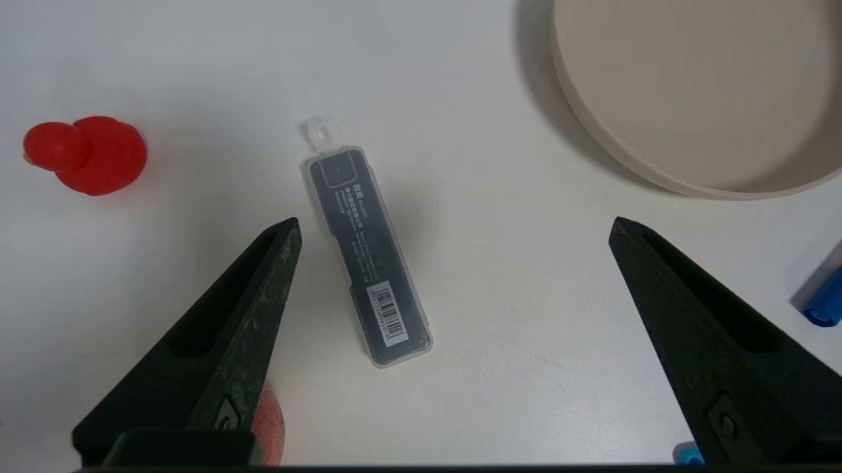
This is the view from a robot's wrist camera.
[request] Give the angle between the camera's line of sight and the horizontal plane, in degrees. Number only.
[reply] 79
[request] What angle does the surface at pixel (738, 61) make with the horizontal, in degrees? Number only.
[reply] 3
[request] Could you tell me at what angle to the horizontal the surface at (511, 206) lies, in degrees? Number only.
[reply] 0
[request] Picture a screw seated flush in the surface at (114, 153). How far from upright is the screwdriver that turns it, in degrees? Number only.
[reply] 33
